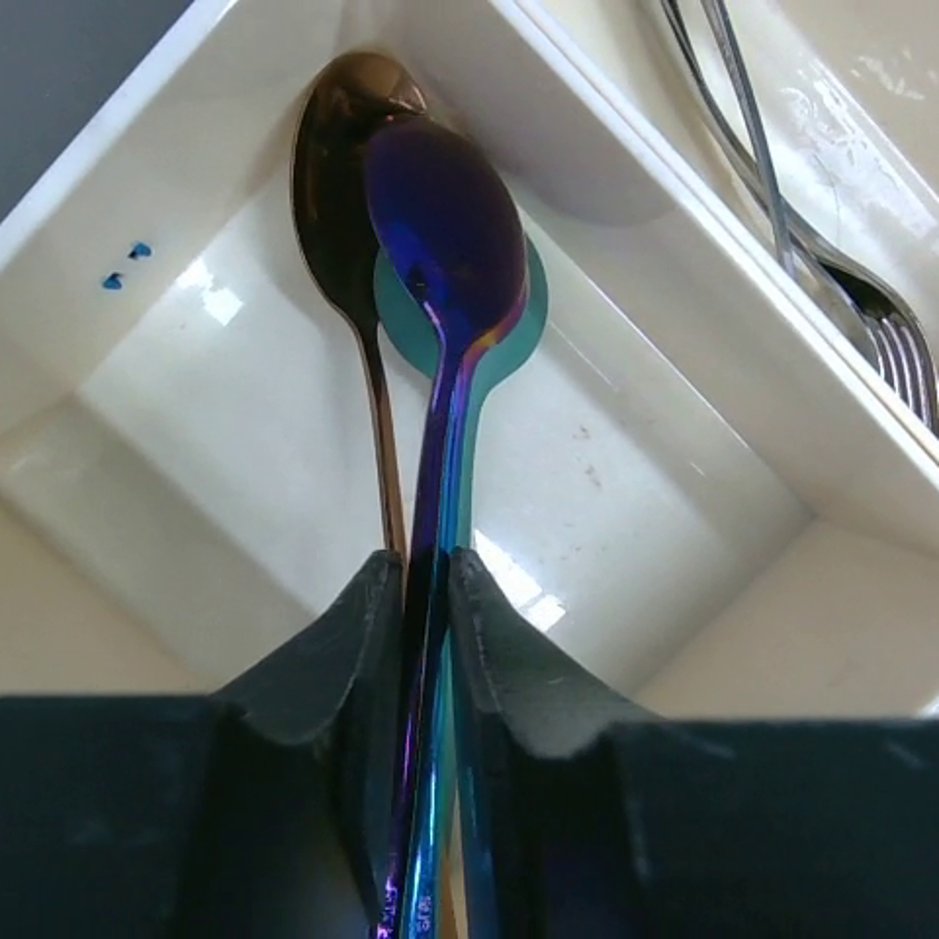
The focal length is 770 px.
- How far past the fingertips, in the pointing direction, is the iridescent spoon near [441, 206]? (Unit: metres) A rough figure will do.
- 0.05 metres
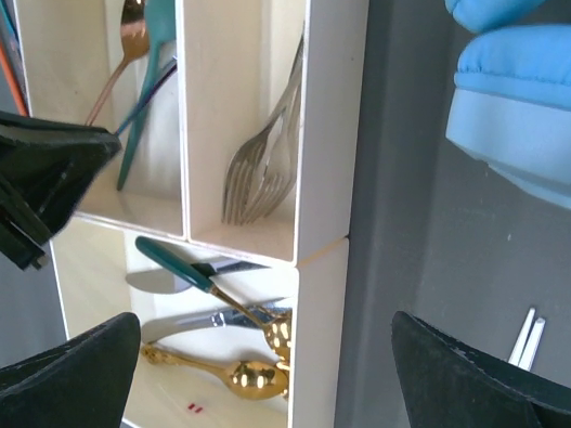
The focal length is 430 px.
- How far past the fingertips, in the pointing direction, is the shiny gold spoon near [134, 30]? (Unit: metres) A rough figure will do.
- 0.25 metres
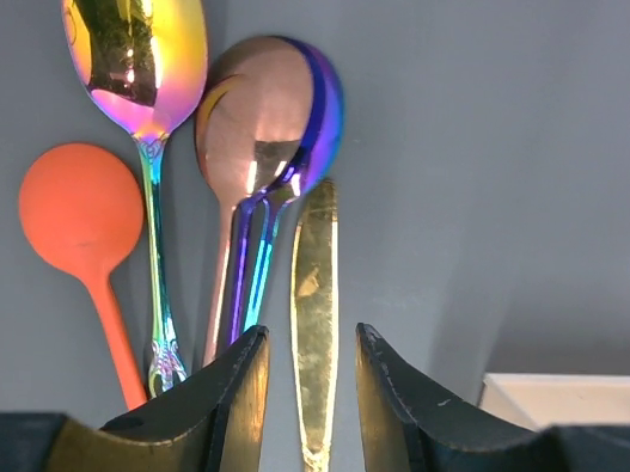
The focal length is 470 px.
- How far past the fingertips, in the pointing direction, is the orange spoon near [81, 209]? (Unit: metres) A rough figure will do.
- 0.04 metres
